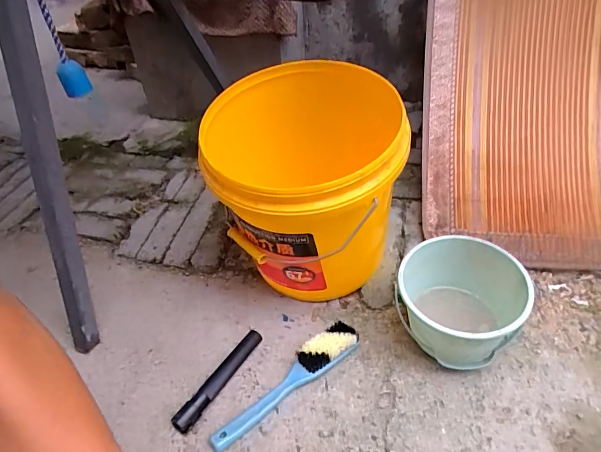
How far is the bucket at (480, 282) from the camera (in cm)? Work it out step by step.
Edge pixels: (394, 300), (534, 300)
Actual size ≈ 18.2 cm
Apparent size = 534 − 394 = 140 px
Focal length ≈ 410 px
Depth = focal length × actual size / apparent size = 410 × 18.2 / 140 = 53.3 cm
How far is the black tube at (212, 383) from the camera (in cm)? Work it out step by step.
Edge pixels: (260, 334), (175, 429)
Actual size ≈ 16.8 cm
Apparent size = √((260 − 175)² + (429 − 334)²) = 127 px
Depth = focal length × actual size / apparent size = 410 × 16.8 / 127 = 54.2 cm
